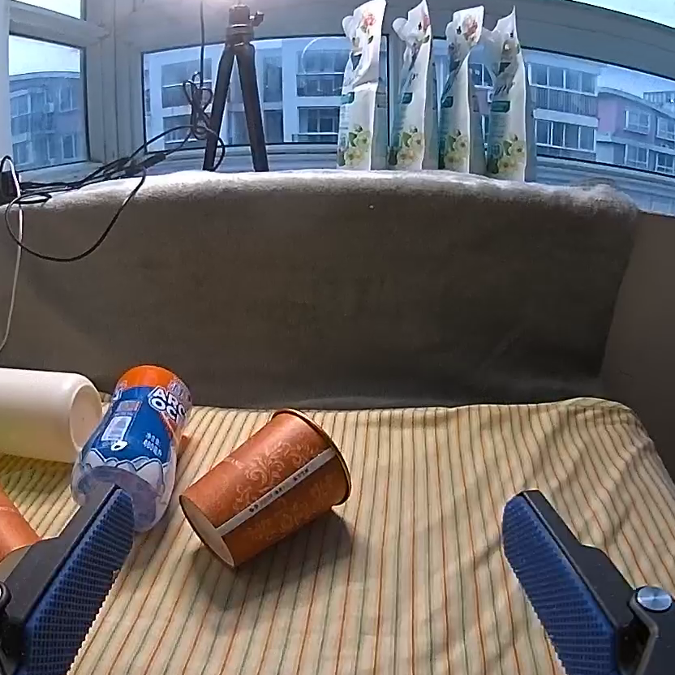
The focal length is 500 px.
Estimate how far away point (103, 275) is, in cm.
46.0
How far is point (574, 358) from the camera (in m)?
0.45
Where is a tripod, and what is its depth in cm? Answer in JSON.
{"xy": [241, 24], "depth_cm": 46.0}
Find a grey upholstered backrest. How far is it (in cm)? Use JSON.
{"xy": [309, 288], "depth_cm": 45.0}
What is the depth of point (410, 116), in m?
0.54
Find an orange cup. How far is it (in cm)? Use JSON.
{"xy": [286, 475], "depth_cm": 27.0}
